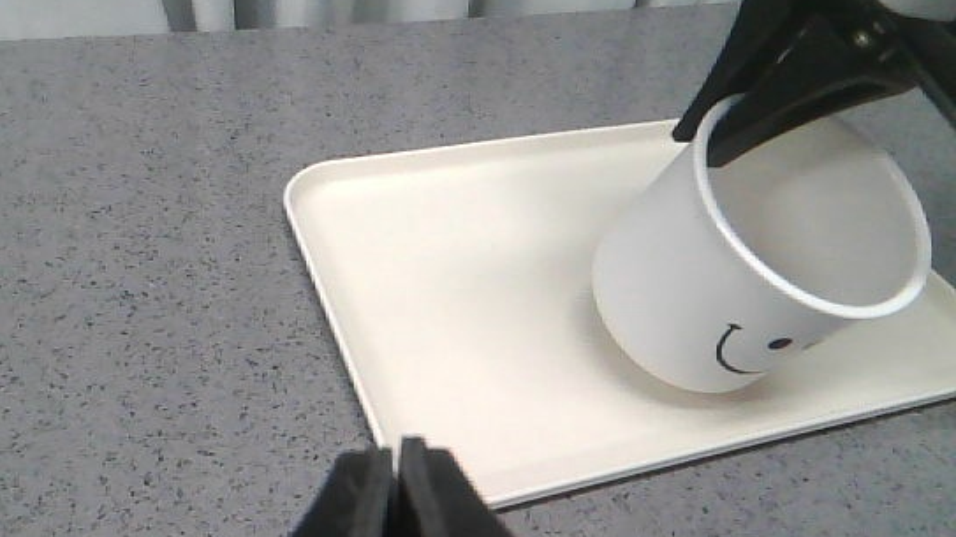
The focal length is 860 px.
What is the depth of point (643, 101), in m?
0.559
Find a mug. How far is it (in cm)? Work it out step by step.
Pixel: (742, 261)
Opposite edges: (697, 133), (804, 349)
Apparent span = √((804 − 697)² + (349 − 133)²) = 241 px
Actual span ≈ 8.5 cm
Depth = focal length × actual span ÷ apparent span = 860 × 8.5 ÷ 241 = 30.3 cm
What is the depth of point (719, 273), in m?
0.296
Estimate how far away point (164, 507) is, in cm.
31.0
